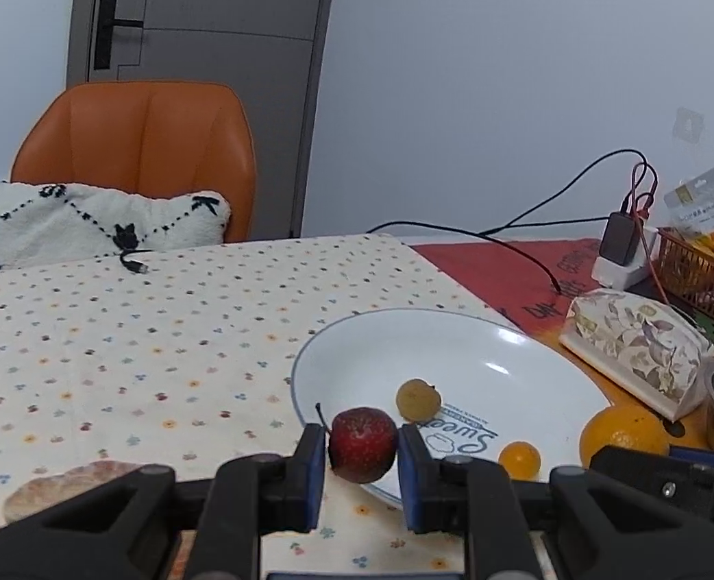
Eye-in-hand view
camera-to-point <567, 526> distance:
3.1 inches
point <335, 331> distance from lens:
13.7 inches
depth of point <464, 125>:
47.4 inches
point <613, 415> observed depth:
7.2 inches
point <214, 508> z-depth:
3.2 inches
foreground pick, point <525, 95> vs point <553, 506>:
point <553, 506>
